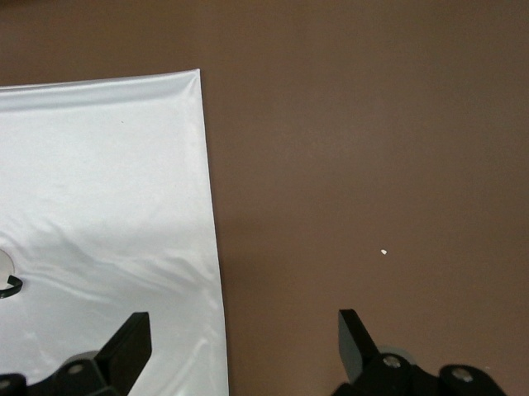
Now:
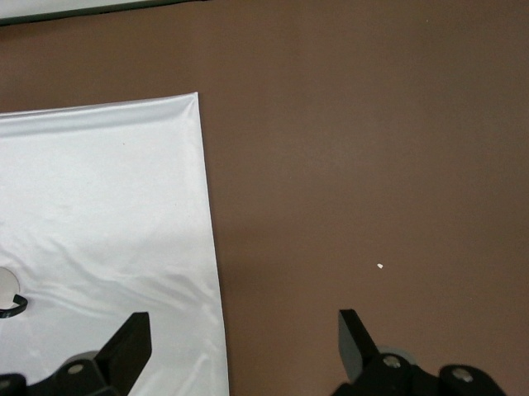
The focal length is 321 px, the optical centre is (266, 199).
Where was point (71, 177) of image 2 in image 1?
[67, 156]
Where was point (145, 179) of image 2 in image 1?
[145, 159]
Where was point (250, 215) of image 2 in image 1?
[252, 198]
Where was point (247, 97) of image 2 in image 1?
[251, 75]
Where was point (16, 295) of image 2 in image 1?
[10, 276]
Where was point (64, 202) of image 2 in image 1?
[60, 181]
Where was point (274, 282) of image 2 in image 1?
[276, 267]
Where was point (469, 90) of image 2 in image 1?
[481, 72]
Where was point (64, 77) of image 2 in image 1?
[60, 51]
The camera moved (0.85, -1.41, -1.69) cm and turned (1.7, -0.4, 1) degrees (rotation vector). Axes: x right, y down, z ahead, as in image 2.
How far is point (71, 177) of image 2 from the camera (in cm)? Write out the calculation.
Match in image 1: (67, 156)
Lens distortion: small
With the camera's turn undone = (67, 156) rotated by (-1.7, 0.4, -1) degrees = (70, 169)
Shift in y = 169 - 177 = -8 px, too small to triangulate
Depth ≈ 60.1 cm
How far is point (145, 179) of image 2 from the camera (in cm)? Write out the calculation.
Match in image 1: (145, 159)
Lens distortion: small
With the camera's turn undone = (145, 159) rotated by (-1.7, 0.4, -1) degrees = (147, 171)
Shift in y = 171 - 179 = -8 px, too small to triangulate
Depth ≈ 59.9 cm
